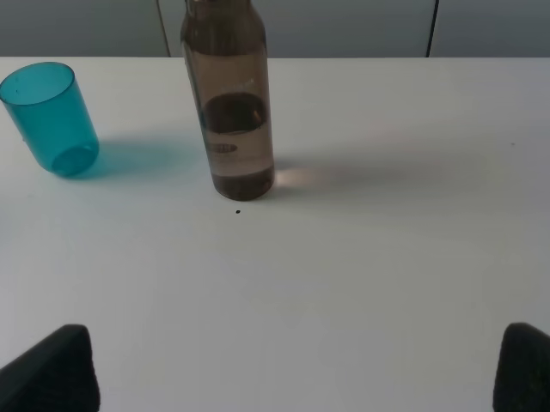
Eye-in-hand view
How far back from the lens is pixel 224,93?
Along the camera's viewing axis, pixel 224,93 is 0.408 metres out.

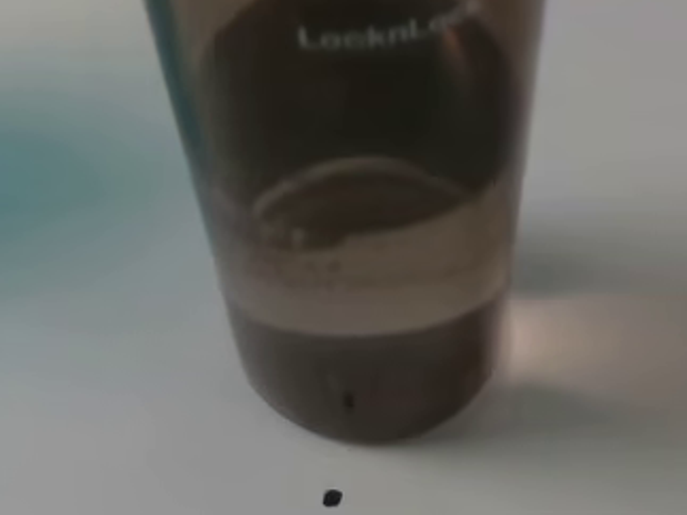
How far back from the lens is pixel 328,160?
Along the camera's viewing axis, pixel 328,160 is 0.215 metres out.

